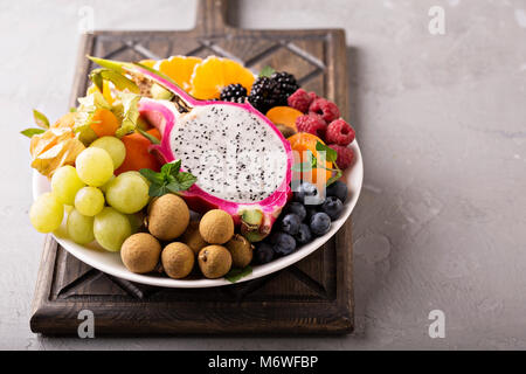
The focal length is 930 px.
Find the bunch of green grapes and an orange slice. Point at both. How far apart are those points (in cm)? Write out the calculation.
Bunch of green grapes: at (94, 198), depth ≈ 61.4 cm
Orange slice: at (219, 77), depth ≈ 72.4 cm
Difference in the image plane ≈ 12.0 cm
Depth difference = 72.4 - 61.4 = 11.0 cm
Straight-line distance = √(difference in the image plane² + depth difference²) = √(12.0² + 11.0²) = 16.3 cm
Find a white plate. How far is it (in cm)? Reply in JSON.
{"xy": [166, 282], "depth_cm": 60.9}
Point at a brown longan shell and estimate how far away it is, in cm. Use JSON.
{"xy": [167, 217], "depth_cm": 61.0}
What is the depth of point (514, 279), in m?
0.68
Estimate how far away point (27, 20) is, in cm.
88.1
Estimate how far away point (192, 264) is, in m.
0.61
